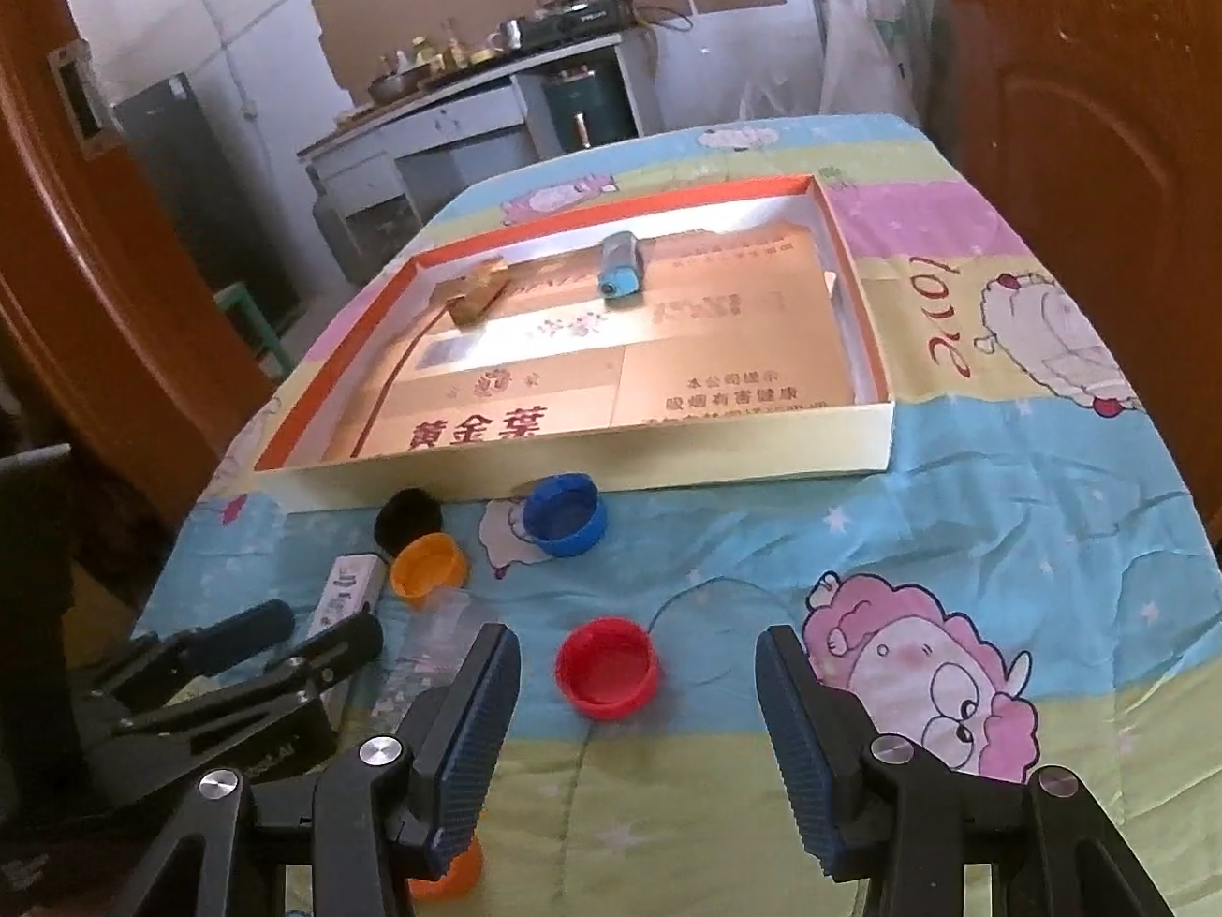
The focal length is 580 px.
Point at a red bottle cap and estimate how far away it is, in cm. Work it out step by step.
Position in the image: (608, 672)
Edges: (562, 692), (652, 646)
Size in the image = √((652 - 562)² + (692 - 646)²) = 101 px
True size ≈ 3.1 cm
Depth = focal length · true size / size in the image = 580 · 3.1 / 101 = 17.8 cm
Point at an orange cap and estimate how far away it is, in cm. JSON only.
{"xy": [431, 563], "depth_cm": 21.7}
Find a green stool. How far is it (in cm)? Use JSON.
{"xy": [233, 296], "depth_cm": 126.8}
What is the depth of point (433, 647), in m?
0.177
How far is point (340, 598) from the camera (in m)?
0.212
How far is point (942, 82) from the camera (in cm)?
110.9
